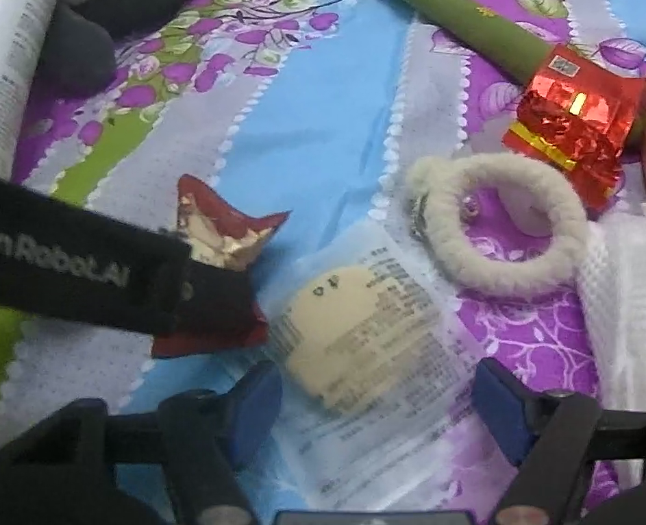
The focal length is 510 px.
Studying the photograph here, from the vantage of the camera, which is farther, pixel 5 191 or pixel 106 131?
pixel 106 131

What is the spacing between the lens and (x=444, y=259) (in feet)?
0.62

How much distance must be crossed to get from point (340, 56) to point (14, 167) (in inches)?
8.45

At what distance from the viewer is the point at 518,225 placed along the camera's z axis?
0.673 feet

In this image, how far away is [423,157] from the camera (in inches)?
8.35

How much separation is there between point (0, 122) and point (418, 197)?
0.716 ft

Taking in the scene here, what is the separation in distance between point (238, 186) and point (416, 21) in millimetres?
187

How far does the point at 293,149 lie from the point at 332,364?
121 mm

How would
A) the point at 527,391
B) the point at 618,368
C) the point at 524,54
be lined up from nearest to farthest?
1. the point at 527,391
2. the point at 618,368
3. the point at 524,54

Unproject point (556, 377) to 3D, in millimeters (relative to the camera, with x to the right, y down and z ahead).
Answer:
(79, 40, 158)

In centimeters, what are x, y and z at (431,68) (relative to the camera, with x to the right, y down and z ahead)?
(6.1, -11.2, 27.4)

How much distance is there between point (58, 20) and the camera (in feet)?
0.92

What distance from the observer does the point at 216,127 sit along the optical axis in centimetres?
25.1

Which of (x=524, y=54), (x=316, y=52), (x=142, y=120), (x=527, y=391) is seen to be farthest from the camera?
(x=316, y=52)

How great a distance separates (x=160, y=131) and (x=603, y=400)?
24.3 cm

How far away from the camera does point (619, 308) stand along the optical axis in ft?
0.48

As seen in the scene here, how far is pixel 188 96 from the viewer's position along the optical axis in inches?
11.03

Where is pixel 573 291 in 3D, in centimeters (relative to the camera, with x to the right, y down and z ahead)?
(9.6, 1.2, 18.0)

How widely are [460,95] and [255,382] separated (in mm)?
205

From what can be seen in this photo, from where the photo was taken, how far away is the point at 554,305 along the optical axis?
0.581 ft

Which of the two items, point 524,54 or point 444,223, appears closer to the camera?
point 444,223

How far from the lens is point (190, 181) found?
0.20 meters

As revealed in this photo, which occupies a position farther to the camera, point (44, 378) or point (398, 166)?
point (398, 166)
